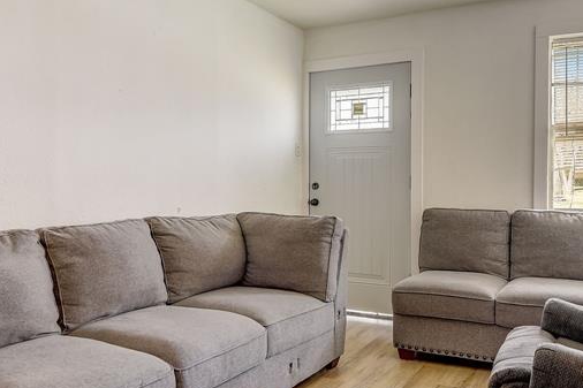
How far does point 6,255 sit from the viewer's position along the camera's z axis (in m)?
2.25

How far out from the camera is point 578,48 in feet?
13.0

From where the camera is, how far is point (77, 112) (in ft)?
9.75

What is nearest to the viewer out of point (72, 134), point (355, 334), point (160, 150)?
point (72, 134)

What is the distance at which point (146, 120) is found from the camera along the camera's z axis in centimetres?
340

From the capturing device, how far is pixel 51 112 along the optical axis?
284 centimetres

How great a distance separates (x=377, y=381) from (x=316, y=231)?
0.91 meters

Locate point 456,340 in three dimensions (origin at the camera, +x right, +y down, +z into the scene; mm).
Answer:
(1012, 891, 3400)

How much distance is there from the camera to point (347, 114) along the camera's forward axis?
484 cm

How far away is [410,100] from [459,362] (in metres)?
2.07

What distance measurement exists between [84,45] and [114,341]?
1609mm

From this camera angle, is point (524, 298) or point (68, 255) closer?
point (68, 255)

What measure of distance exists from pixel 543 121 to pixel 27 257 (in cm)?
343

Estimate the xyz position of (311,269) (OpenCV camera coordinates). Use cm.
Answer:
(12, 44, 325)

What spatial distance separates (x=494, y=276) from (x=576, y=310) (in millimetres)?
1337

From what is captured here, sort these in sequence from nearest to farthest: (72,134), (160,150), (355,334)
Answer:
(72,134), (160,150), (355,334)

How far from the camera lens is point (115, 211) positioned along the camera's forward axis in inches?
126

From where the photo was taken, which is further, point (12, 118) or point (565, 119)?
point (565, 119)

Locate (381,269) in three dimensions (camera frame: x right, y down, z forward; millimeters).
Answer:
(763, 634, 4684)

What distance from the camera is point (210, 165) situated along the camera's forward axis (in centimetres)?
391

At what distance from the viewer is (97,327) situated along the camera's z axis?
238 cm

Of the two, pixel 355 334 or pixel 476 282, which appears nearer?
pixel 476 282

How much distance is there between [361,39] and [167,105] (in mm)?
1984
